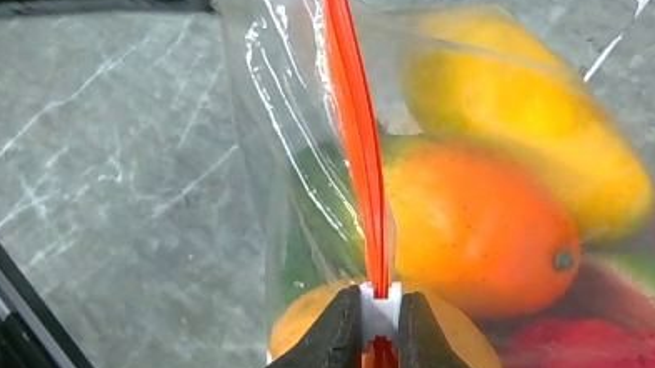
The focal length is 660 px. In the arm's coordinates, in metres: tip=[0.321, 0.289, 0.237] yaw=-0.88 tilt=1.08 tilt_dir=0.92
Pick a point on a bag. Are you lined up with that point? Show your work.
Bag: pixel (427, 152)
Going straight down, the gripper lands at: (565, 318)
Error right in the image ≈ -0.004 m
Error up in the image ≈ 0.046 m
Image right, in the arm's axes = (cos(yaw), sin(yaw)) = (cos(-0.88), sin(-0.88)) = (0.637, -0.771)
Image up, in the arm's axes = (-sin(yaw), cos(yaw)) = (0.771, 0.637)
Move = error right × image right + error up × image up = -0.004 × (0.637, -0.771) + 0.046 × (0.771, 0.637) = (0.033, 0.032) m
Target = tip + move = (0.321, 0.289) + (0.033, 0.032) = (0.354, 0.321) m
Length of the move = √(0.033² + 0.032²) = 0.046 m
Lined up (within 0.02 m)? 0.046 ≥ 0.02, so no
